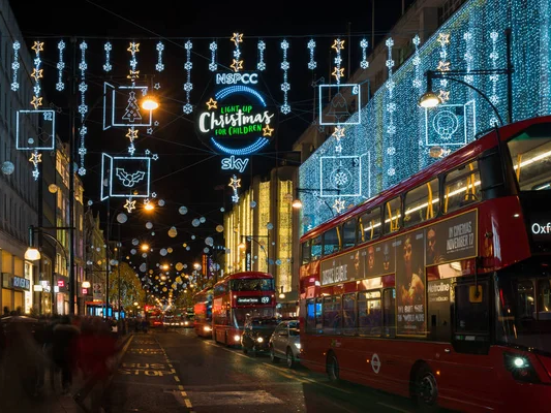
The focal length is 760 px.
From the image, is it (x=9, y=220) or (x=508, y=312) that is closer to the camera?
(x=508, y=312)

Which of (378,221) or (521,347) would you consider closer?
(521,347)

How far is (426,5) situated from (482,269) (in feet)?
85.3

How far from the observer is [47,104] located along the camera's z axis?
5199 centimetres

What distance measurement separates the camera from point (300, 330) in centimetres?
2358

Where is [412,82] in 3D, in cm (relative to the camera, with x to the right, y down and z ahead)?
(607, -550, 3376)

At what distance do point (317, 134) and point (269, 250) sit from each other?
20865 millimetres

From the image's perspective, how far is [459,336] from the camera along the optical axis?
12.1 m

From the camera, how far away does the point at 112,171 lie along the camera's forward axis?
80.9 feet

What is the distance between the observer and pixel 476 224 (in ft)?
38.3

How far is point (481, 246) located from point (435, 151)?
1297 centimetres

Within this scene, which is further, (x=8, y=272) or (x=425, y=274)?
(x=8, y=272)

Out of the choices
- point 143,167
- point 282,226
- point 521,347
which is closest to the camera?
point 521,347

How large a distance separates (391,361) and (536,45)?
41.3ft

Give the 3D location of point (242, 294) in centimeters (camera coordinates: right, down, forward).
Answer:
(-178, 476, 4101)

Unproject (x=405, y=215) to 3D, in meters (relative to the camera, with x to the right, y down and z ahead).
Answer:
(2.54, 0.17, 14.89)

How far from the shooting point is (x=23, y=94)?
146 ft

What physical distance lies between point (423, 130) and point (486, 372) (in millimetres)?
21025

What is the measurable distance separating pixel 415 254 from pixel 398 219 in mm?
1237

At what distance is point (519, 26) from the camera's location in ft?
80.2

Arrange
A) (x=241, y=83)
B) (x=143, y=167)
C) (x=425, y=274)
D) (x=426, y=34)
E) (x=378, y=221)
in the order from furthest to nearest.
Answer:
(x=426, y=34)
(x=143, y=167)
(x=241, y=83)
(x=378, y=221)
(x=425, y=274)

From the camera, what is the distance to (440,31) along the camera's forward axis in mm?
30350

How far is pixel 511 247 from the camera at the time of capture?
1060 centimetres
